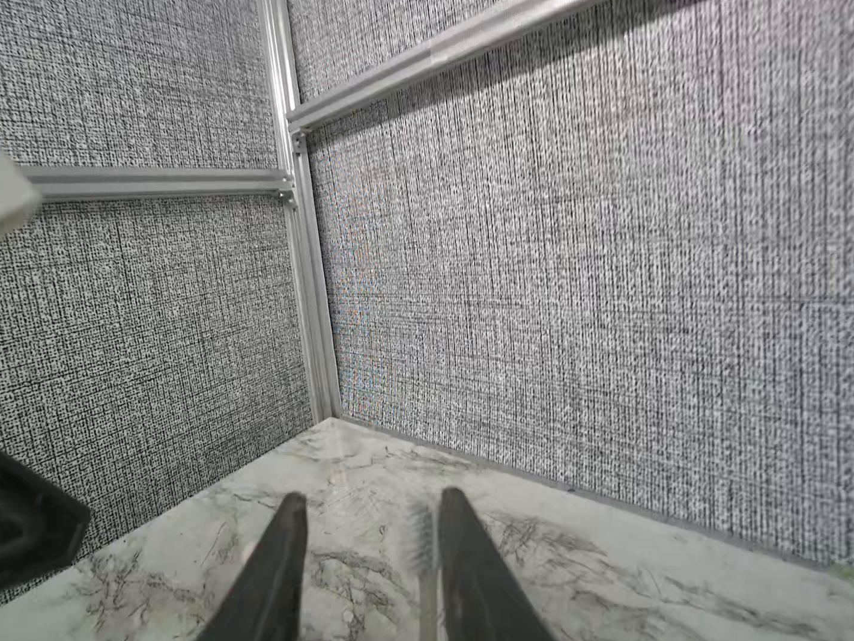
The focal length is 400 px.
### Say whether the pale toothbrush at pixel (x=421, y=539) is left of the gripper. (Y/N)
N

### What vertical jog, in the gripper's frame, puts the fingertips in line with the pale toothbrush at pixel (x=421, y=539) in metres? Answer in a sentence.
Jog 0.313 m down.

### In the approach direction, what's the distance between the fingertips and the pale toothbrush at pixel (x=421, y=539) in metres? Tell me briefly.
Still 0.200 m.

